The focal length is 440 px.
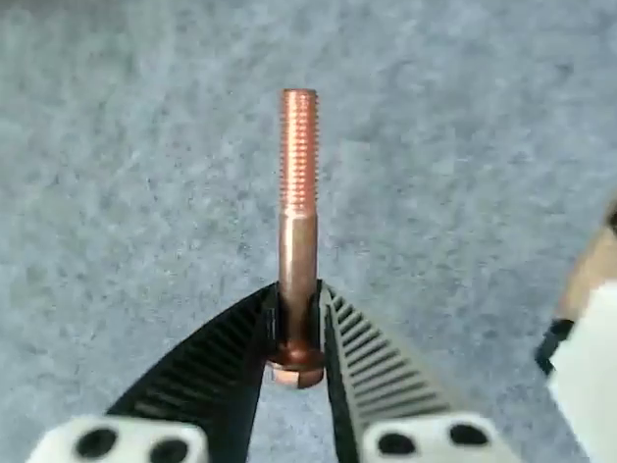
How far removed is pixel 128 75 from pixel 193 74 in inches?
0.86

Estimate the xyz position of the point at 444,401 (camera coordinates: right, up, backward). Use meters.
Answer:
(0.025, -0.031, -0.083)

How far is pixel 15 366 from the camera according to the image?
198 mm

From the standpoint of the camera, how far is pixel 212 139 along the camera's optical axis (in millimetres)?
150

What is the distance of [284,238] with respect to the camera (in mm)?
115

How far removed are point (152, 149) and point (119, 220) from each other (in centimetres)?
3.1

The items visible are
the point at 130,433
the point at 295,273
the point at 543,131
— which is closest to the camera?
the point at 130,433

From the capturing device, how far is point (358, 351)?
9.7 centimetres

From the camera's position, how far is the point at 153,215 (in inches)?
6.41

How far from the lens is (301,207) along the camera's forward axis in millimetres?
113

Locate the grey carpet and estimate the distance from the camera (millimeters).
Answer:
[122,190], 160 millimeters

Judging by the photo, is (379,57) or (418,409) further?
(379,57)

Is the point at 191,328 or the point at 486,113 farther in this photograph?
the point at 191,328

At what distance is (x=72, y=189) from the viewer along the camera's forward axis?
0.162 meters

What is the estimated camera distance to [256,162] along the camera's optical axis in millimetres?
151

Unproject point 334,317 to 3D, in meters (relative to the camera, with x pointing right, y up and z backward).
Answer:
(0.006, -0.021, -0.108)

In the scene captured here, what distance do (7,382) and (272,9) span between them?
7.83 inches

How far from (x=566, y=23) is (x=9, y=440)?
0.292 meters
